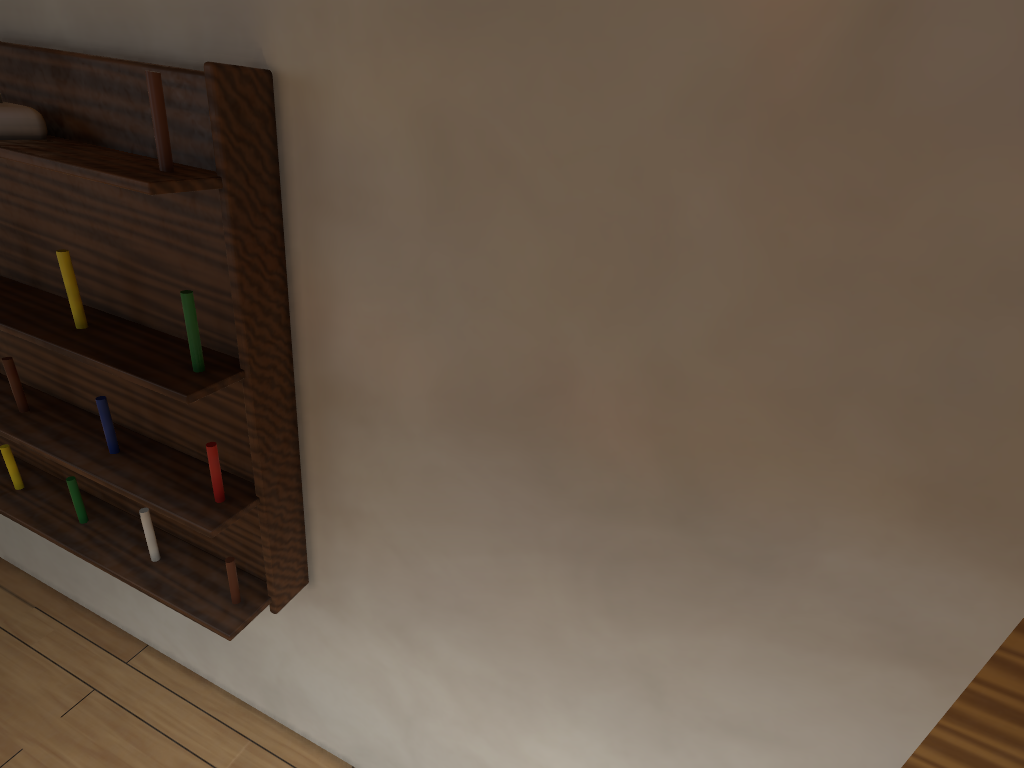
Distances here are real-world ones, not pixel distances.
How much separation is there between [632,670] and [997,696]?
74.1 centimetres

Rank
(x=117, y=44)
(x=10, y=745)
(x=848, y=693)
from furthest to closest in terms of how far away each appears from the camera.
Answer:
(x=10, y=745), (x=117, y=44), (x=848, y=693)

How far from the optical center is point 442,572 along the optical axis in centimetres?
156.1

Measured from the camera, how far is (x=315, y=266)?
51.54 inches

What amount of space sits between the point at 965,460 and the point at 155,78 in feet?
5.26

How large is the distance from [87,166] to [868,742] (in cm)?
204.4

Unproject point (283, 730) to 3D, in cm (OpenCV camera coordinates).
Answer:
(-99.2, 150.5, 234.6)

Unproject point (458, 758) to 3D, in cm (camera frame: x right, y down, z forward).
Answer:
(-18.9, 132.6, 191.3)

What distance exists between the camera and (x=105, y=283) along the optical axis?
147.8cm

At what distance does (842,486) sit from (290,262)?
1.31 m

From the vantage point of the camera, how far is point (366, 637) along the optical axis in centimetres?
184.5

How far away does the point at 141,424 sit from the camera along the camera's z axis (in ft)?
5.51

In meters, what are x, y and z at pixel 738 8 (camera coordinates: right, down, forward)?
(0.338, -0.560, 0.805)

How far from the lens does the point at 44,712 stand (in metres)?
2.29

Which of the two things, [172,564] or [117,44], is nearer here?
[117,44]

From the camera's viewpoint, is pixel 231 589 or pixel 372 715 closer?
pixel 231 589

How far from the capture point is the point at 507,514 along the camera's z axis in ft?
4.51

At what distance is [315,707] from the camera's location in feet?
7.17

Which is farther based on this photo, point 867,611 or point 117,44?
point 117,44

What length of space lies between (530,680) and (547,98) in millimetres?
1519

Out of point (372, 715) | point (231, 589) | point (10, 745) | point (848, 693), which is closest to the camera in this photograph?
point (848, 693)

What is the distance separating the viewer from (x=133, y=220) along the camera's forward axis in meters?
1.34

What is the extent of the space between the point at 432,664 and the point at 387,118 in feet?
5.22
